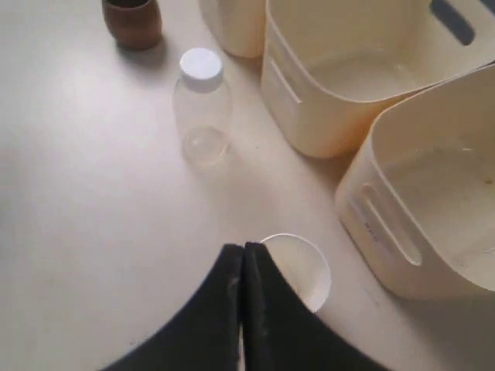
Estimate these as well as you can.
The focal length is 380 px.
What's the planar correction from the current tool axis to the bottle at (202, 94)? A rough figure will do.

Just 37 mm to the left and 14 mm up.

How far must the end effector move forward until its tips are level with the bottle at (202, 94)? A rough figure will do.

250 mm.

